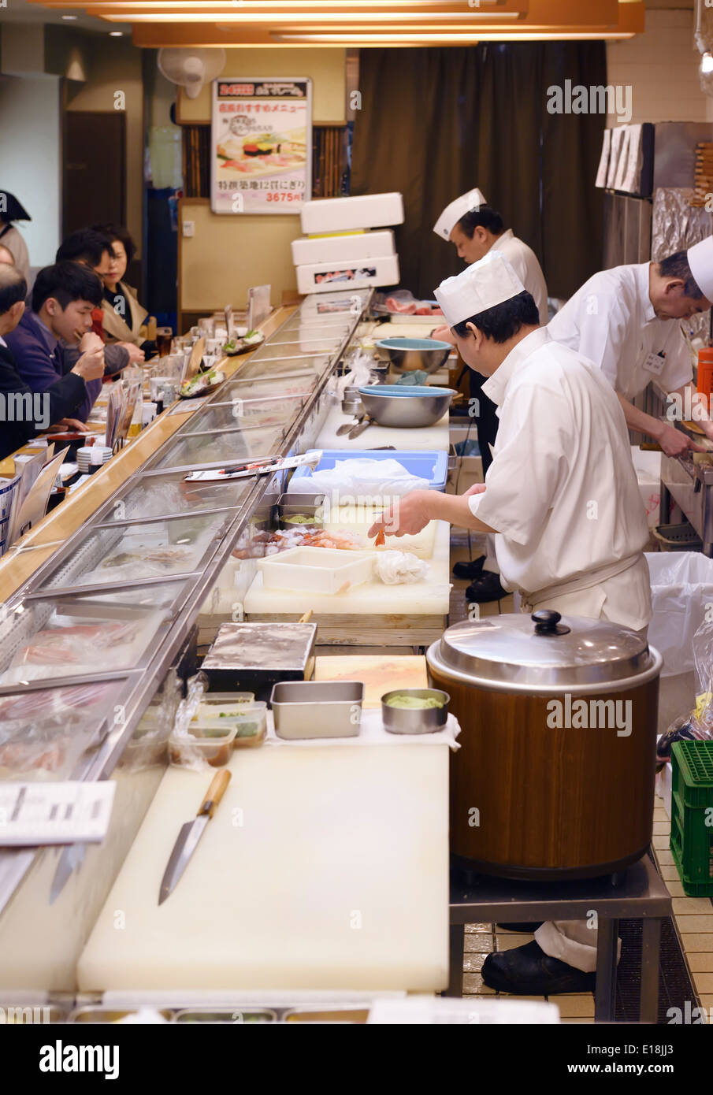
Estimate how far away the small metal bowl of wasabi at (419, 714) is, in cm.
201.8
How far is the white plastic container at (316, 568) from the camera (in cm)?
280.5
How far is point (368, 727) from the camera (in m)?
2.006
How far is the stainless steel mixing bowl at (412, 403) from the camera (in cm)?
469.5
